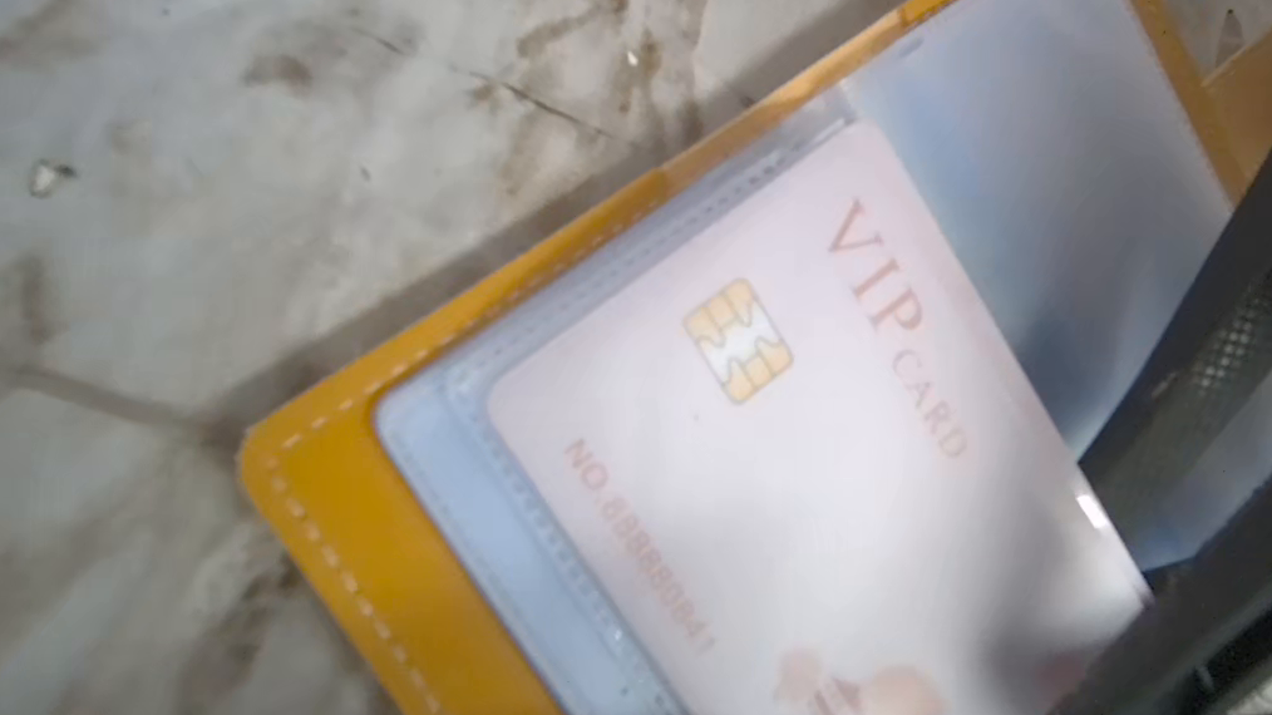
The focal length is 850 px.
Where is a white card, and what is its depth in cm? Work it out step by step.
Location: (783, 440)
Edge pixels: (682, 703), (1065, 449)
Size in the image = √((1065 − 682)² + (703 − 449)²) = 460 px
Physical size ≈ 5.4 cm
Distance from the camera = focal length × physical size / size in the image = 850 × 5.4 / 460 = 10.0 cm
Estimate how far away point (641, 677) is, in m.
0.093
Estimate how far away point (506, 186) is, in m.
0.108
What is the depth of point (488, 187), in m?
0.107
